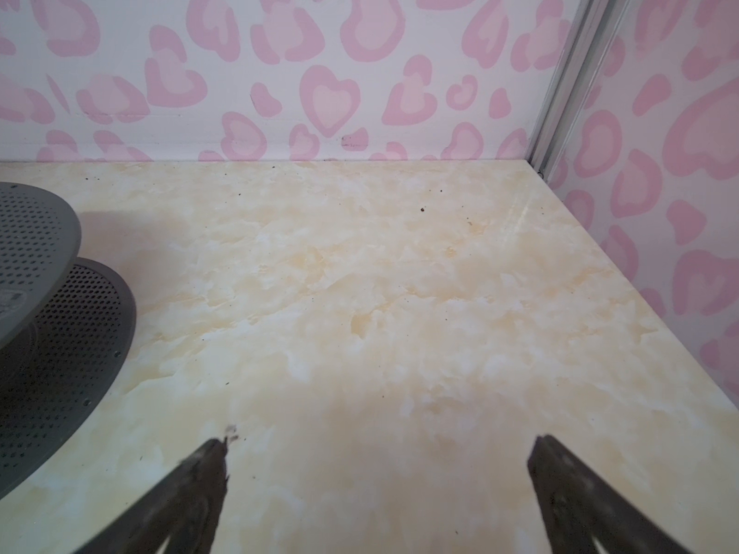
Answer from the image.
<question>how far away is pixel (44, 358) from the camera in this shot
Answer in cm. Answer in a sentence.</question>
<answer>The depth of pixel (44, 358) is 21 centimetres.</answer>
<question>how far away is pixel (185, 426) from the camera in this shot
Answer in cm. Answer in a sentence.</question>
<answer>The depth of pixel (185, 426) is 18 centimetres.</answer>
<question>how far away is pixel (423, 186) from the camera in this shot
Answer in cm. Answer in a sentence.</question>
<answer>The depth of pixel (423, 186) is 37 centimetres.</answer>
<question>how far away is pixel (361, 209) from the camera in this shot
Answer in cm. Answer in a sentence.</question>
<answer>The depth of pixel (361, 209) is 33 centimetres.</answer>
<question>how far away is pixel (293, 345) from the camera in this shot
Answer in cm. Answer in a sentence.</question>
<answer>The depth of pixel (293, 345) is 22 centimetres.</answer>
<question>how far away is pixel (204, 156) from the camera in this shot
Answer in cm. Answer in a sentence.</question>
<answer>The depth of pixel (204, 156) is 42 centimetres.</answer>
